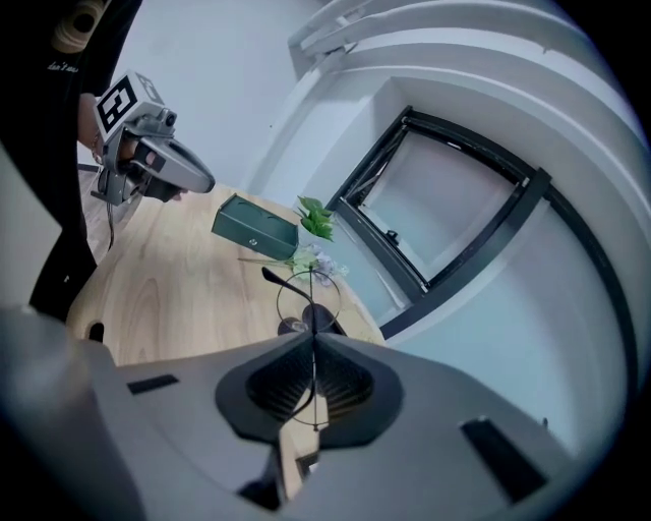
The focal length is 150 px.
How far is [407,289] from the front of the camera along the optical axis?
732 millimetres

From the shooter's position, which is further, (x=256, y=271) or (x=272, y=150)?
(x=272, y=150)

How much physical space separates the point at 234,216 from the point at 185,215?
15.7 cm

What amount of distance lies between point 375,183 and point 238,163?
120.5 cm

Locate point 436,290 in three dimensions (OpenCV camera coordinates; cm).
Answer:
(53.4, 14.5, 59.9)

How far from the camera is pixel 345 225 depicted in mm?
1097

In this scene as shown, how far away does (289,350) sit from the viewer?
0.276 ft

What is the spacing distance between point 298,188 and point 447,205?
950 millimetres

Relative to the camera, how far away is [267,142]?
3.713ft

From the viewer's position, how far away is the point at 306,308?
334 mm

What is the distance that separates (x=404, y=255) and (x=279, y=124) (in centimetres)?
144.2

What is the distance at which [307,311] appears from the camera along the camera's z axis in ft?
1.082

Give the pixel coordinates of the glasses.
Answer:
(309, 299)

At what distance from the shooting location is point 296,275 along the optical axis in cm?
44.8

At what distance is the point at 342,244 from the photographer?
1.115 metres

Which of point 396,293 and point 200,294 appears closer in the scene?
point 200,294

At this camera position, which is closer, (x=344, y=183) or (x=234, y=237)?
(x=234, y=237)

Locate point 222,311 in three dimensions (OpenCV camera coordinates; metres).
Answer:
(-0.190, 0.103, 0.260)
